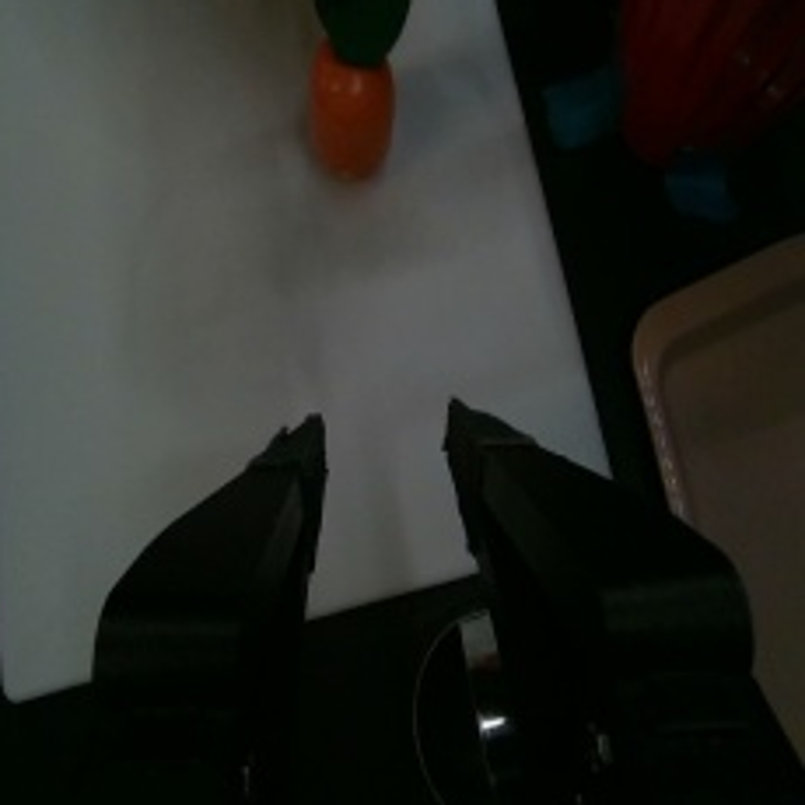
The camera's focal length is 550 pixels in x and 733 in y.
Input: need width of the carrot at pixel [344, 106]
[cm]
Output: 3.7 centimetres
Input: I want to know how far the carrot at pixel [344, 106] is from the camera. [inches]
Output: 9.1 inches
